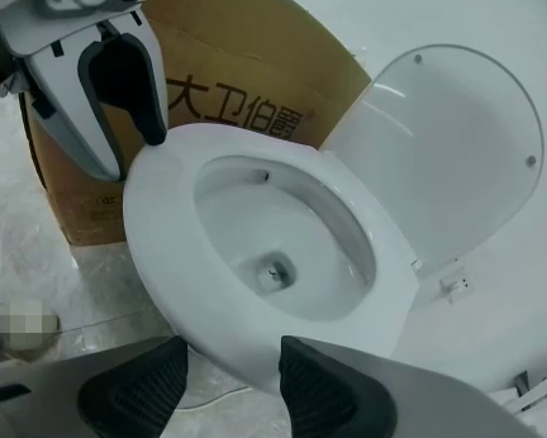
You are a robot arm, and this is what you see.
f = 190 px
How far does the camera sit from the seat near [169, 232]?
10.5 cm

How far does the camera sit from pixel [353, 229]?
34.8 cm

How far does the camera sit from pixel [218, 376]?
34.4 cm

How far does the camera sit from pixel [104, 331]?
28.5 cm

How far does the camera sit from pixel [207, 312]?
9.1 cm

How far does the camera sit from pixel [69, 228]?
30.0 cm

